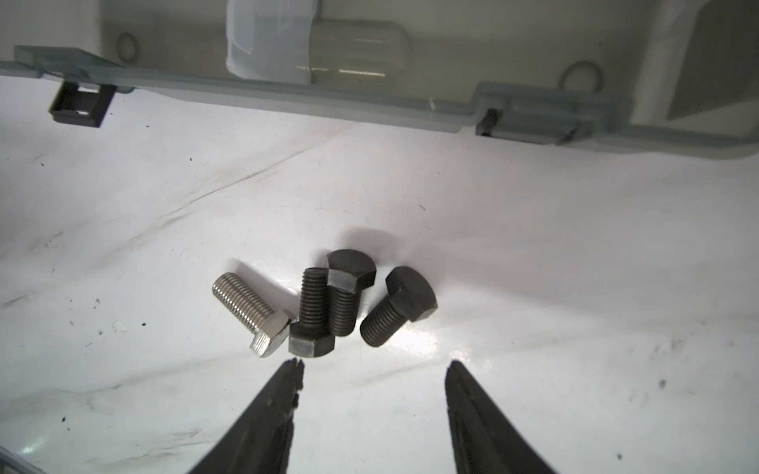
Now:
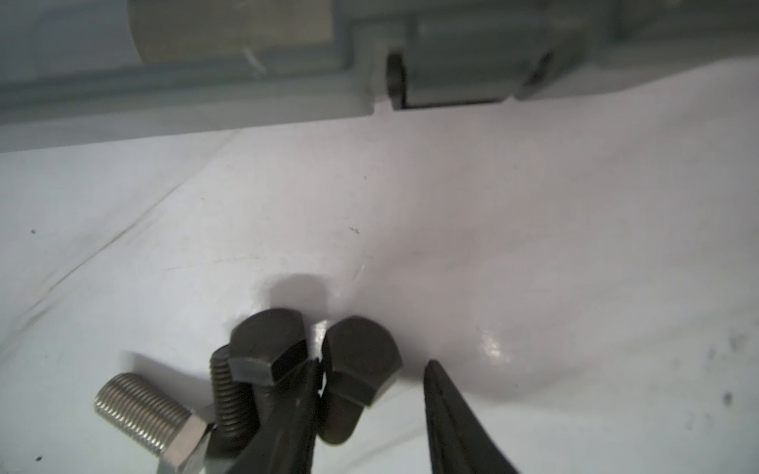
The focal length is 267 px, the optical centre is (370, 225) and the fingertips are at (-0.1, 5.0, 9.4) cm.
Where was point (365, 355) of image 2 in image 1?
[420, 290]
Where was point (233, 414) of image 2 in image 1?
[312, 312]
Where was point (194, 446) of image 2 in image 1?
[280, 330]
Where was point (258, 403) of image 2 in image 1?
[332, 308]
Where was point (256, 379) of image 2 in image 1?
[343, 287]
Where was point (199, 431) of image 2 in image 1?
[284, 320]
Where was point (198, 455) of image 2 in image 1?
[282, 336]
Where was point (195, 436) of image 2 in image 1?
[281, 323]
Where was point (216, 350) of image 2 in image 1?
[306, 268]
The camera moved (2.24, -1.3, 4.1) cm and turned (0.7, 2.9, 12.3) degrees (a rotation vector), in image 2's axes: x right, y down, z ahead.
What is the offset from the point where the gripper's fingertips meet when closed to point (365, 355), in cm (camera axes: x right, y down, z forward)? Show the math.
In image 1: (420, 290)
Lens distortion: small
Corrected for the turn = (420, 290) rotated by (-0.7, -2.9, -12.3) degrees = (419, 282)
Disparity in y = 282 - 355 = -73 px
Pixels from centre = 282 - 225 = 57 px
Depth = (focal length * move down - pixels from centre * move ahead) / disparity = (267 * (-1.3) - 57 * 4.1) / (-73) = (-347.1 - 233.7) / (-73) = -580.8 / (-73) = 8.0 cm
Right of the camera ~ -0.2 cm
Down from the camera ~ 3.7 cm
From the fingertips = (right, down, depth) - fingertips = (-0.2, 3.7, 8.0) - (-0.1, 5.0, 9.4) = (-0.1, -1.3, -1.4) cm
Between the fingers? no
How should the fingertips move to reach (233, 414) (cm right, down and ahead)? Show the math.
In image 1: (312, 312)
Lens distortion: small
Corrected for the turn = (312, 312) rotated by (-0.7, -2.9, -12.3) degrees = (318, 329)
Disparity in x = 318 - 233 = 85 px
Pixels from centre = 318 - 370 = -52 px
Depth = (focal length * move right - pixels from centre * move ahead) / disparity = (267 * 2.24 - (-52) * 4.1) / 85 = (598.08 - (-213.2)) / 85 = 811.28 / 85 = 9.5 cm
Right of the camera ~ -4.9 cm
Down from the camera ~ 6.4 cm
From the fingertips = (right, down, depth) - fingertips = (-4.9, 6.4, 9.5) - (-0.1, 5.0, 9.4) = (-4.8, 1.4, 0.1) cm
Between the fingers? maybe
